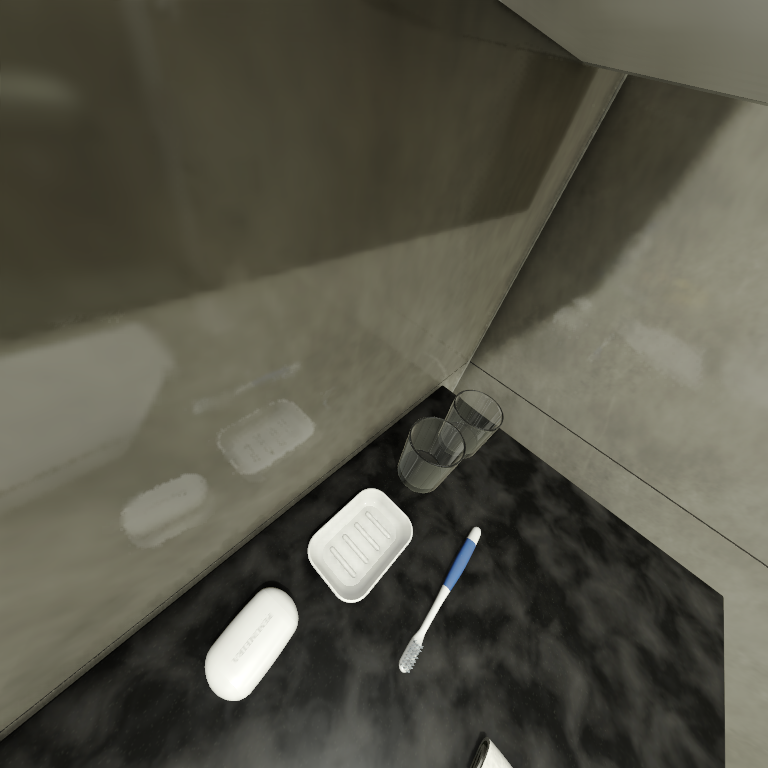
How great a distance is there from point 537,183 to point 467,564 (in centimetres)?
48.5

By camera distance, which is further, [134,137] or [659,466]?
[659,466]

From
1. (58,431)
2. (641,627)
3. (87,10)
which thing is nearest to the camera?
(87,10)

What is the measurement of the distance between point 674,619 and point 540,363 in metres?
0.404

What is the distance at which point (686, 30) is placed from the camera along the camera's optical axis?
5.16 inches

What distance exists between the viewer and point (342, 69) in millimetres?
133

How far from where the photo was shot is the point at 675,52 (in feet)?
0.543

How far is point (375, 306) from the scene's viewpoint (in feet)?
0.876

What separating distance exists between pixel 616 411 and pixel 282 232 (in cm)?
60.2

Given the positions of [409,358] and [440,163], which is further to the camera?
[409,358]

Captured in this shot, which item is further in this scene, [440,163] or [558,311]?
[558,311]

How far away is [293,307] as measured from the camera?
0.644ft

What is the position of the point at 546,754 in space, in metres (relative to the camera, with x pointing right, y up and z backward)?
(0.159, -0.362, -0.299)

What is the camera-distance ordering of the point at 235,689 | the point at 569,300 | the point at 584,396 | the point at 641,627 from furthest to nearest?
the point at 584,396, the point at 569,300, the point at 641,627, the point at 235,689

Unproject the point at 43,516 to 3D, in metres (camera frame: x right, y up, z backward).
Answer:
(-0.174, -0.068, -0.156)

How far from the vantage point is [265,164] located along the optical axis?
0.133 metres

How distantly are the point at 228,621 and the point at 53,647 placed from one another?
134mm

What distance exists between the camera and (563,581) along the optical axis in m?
0.414

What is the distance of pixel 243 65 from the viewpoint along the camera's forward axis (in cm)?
10.8

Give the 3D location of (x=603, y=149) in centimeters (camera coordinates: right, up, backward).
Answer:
(28.7, 30.7, -40.1)

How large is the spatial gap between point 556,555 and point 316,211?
1.694 feet

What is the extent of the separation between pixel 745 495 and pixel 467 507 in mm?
421

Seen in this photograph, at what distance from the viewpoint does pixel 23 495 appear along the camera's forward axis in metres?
0.143
